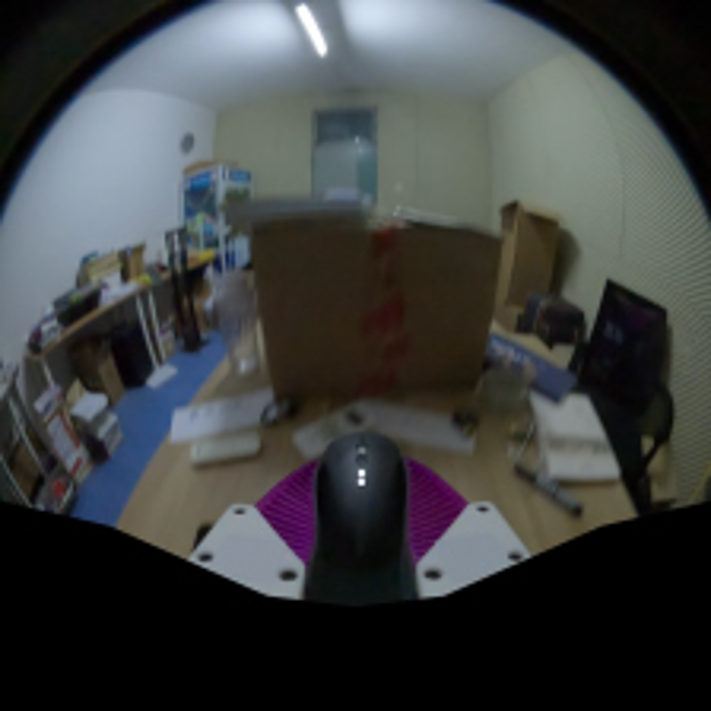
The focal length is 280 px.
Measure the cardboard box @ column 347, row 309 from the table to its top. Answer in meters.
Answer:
0.300
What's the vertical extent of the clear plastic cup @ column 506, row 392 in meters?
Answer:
0.050
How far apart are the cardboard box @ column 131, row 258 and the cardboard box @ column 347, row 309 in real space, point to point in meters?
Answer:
2.422
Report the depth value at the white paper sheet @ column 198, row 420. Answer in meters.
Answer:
0.439
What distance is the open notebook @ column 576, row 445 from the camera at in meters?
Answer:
0.336
